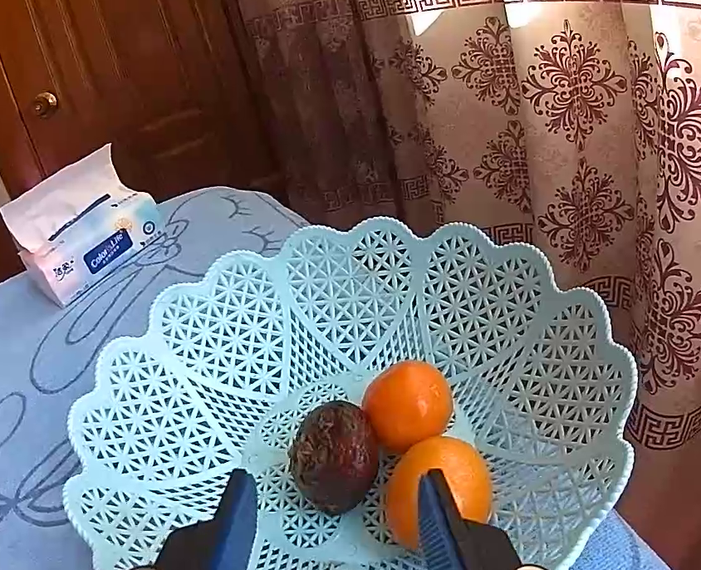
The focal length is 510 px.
In camera coordinates, the wooden door near [106, 4] has a depth of 110.4 centimeters.
The segment joining the surface at [678, 37] and the dark passion fruit near [335, 454] has a length of 33.0 centimeters.
For the dark passion fruit near [335, 454] versus the light blue lattice basket near [189, 395], the deeper object is the light blue lattice basket.
Judging by eye, the surface at [274, 485] is 20.1 centimeters from the camera.
The surface at [11, 73] has a depth from the camera of 108.3 centimeters.
Out of the surface at [443, 288] and the surface at [19, 358], closest to the camera is the surface at [443, 288].
